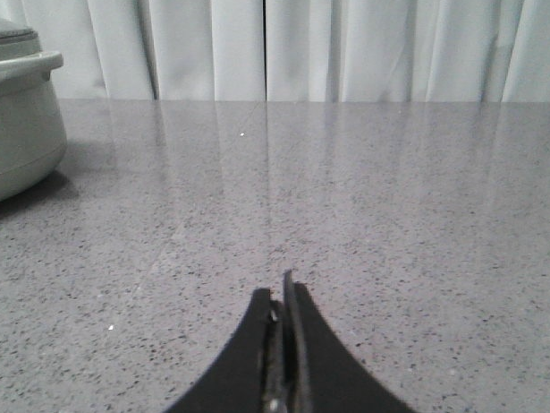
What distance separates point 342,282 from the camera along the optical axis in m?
0.281

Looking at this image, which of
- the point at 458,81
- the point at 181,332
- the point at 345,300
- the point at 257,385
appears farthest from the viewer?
the point at 458,81

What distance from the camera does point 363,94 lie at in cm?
74.1

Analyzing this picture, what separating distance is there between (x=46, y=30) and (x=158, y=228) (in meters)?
0.576

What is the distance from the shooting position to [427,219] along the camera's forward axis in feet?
1.172

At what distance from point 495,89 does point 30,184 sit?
26.87 inches

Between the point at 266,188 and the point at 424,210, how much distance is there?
143mm

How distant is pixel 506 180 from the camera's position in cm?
42.8

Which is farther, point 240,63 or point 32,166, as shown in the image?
point 240,63

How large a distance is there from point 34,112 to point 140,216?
12.8 centimetres

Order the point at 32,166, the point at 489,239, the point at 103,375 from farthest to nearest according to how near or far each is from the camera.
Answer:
the point at 32,166 → the point at 489,239 → the point at 103,375

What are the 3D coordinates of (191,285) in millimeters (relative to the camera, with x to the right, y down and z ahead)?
(-53, 50, 280)

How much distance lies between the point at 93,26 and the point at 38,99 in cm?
41.6

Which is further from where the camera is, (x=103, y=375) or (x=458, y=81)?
(x=458, y=81)

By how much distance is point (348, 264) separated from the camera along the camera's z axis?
299 millimetres

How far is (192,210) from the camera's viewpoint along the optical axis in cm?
37.7

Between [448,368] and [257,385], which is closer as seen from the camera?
[257,385]

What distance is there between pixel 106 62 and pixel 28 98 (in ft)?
1.399

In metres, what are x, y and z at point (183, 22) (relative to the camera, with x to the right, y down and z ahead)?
(-0.149, -0.300, 0.720)

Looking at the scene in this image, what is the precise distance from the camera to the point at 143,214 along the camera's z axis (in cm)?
37.3

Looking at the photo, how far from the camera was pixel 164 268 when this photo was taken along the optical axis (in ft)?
0.979

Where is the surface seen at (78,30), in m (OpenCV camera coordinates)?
(-0.328, -0.294, 0.734)

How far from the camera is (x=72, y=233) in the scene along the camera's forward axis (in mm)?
344
